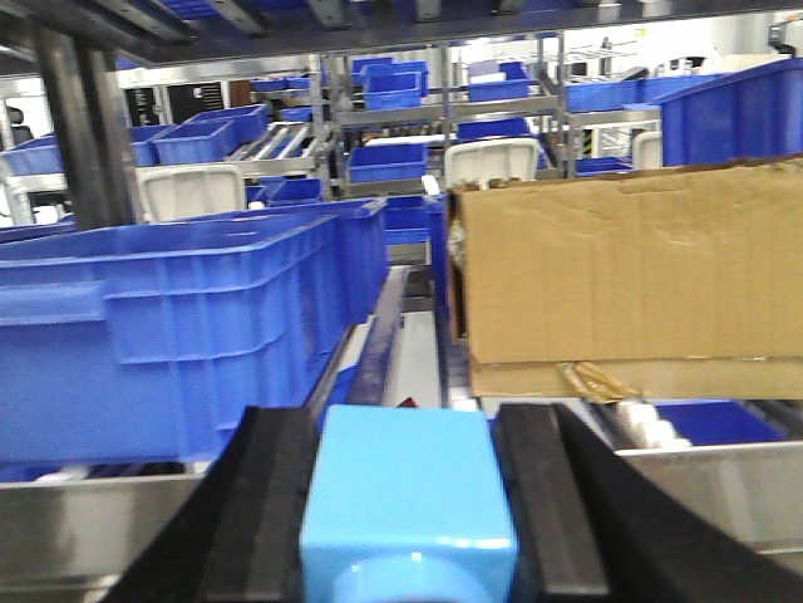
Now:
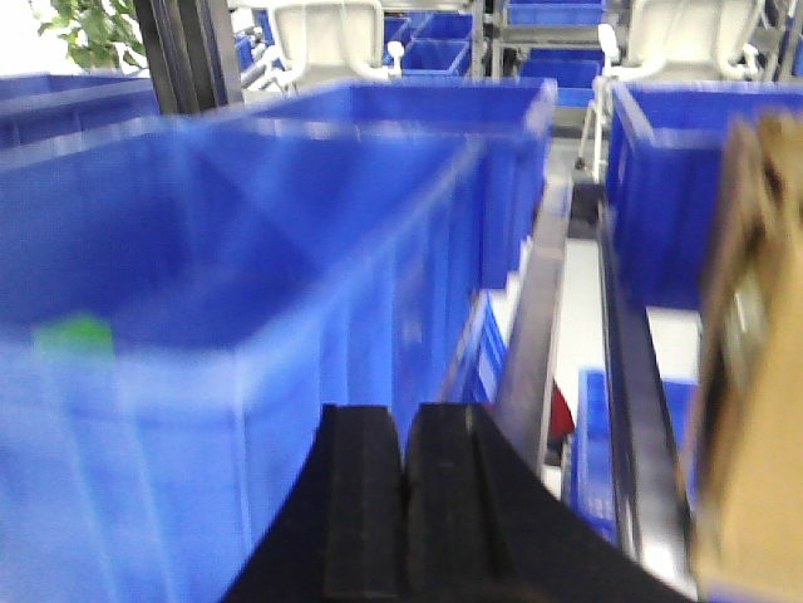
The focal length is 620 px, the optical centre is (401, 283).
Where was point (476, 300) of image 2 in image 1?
[347, 330]
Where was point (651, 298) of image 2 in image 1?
hidden
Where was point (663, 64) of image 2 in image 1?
hidden
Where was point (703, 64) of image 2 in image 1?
hidden
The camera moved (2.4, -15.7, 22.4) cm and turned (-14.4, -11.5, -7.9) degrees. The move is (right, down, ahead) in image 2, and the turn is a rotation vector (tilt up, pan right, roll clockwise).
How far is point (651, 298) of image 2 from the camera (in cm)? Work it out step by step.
In image 1: hidden, so can't triangulate
Estimated depth ≈ 58.9 cm
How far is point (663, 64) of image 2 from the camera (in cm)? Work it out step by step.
In image 1: hidden, so can't triangulate
Estimated depth ≈ 192.6 cm
